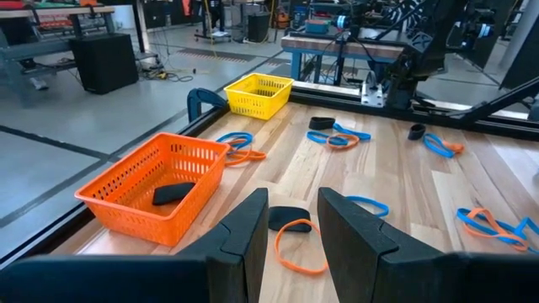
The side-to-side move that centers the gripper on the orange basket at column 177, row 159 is 14.9 cm left.
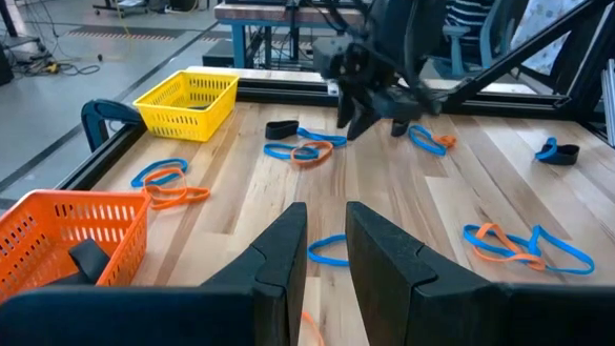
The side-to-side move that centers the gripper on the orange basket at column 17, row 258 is 24.8 cm left.
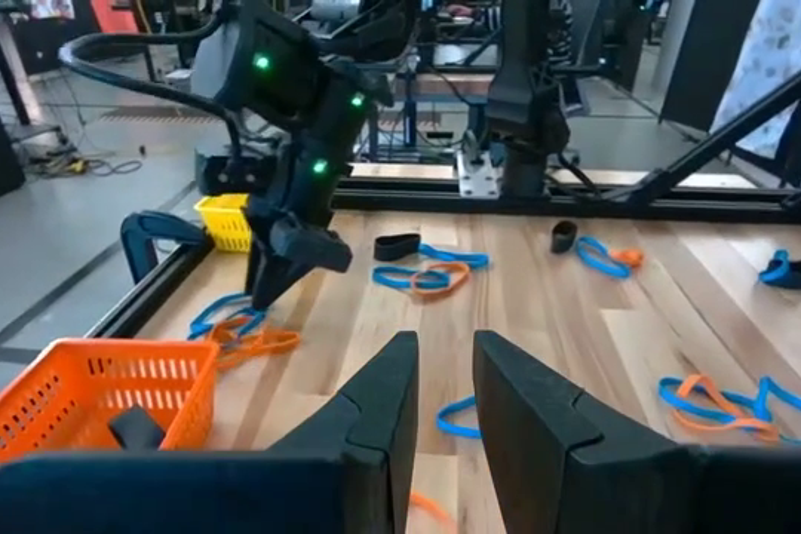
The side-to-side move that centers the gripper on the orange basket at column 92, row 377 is 22.3 cm left.
